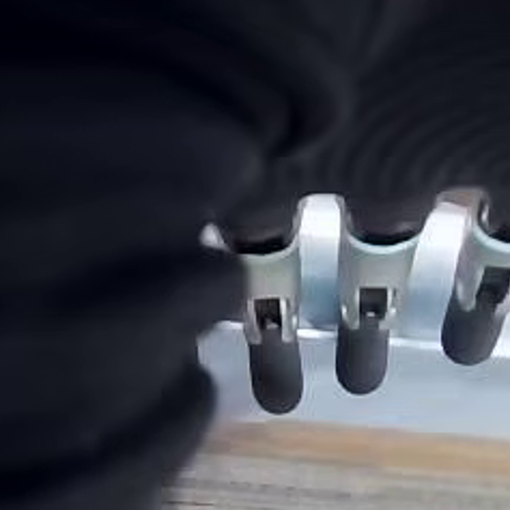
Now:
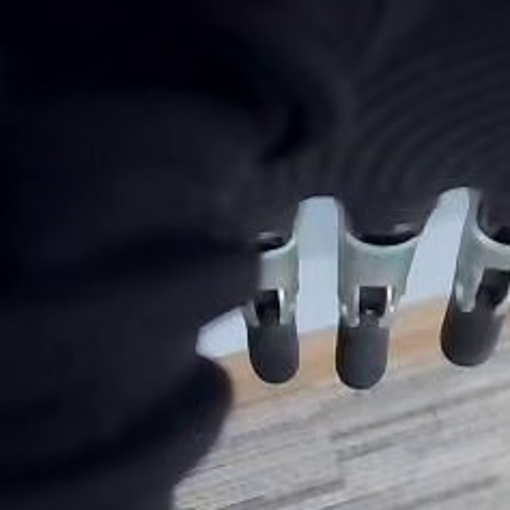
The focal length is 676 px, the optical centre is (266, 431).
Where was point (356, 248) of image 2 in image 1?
on the gripper
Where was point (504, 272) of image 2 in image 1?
on the gripper
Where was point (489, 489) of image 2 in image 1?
out of view
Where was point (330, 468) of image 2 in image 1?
out of view
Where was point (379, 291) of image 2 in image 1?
on the gripper
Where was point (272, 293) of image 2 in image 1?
on the gripper
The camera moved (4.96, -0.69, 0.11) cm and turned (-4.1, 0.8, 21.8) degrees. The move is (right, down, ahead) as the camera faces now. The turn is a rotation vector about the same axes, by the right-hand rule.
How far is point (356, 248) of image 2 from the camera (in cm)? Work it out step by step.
In image 1: it moves with the camera, so can't triangulate
Depth ≈ 14.0 cm
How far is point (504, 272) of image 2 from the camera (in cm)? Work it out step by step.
In image 1: it moves with the camera, so can't triangulate
Depth ≈ 13.3 cm
